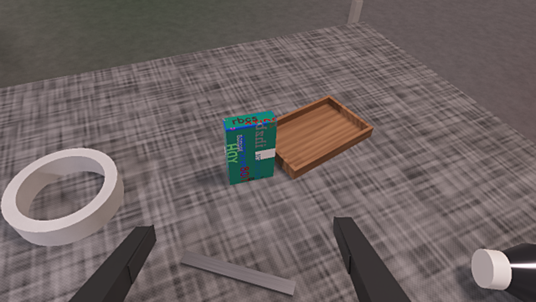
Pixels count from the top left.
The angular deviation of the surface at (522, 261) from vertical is 65 deg.
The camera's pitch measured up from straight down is 44 deg.
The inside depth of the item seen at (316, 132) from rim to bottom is 1.0 cm.
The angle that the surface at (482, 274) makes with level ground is 90 deg.
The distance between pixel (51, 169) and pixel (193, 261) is 18.1 cm.
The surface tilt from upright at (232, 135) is 0 deg.
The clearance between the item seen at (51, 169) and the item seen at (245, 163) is 10.6 cm.
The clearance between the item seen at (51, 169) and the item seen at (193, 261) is 8.5 cm.
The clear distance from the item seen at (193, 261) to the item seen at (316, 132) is 10.9 cm.
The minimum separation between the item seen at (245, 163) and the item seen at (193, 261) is 8.1 cm.
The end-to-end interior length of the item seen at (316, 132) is 11.4 cm.
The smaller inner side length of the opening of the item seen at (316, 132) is 7.0 cm.
